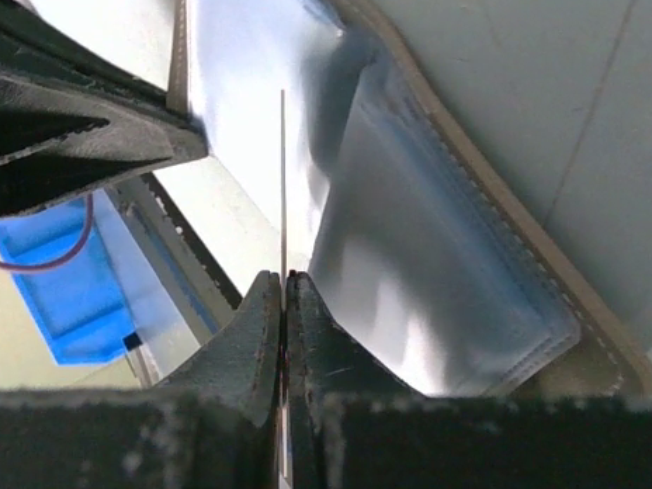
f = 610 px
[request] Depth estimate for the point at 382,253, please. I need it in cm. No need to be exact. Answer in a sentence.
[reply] Measured from the camera, the point at 382,253 is 13 cm away.
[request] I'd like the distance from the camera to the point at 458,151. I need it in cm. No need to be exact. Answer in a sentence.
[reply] The distance from the camera to the point at 458,151 is 11 cm.
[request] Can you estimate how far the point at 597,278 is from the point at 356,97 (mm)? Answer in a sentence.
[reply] Between the point at 356,97 and the point at 597,278, the distance is 55 mm.
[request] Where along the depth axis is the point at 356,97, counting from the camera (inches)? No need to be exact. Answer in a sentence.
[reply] The distance between the lens and the point at 356,97 is 5 in.
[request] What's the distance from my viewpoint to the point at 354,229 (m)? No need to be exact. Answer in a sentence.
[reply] From the lens, the point at 354,229 is about 0.14 m away.
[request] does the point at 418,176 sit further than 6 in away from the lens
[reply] No.
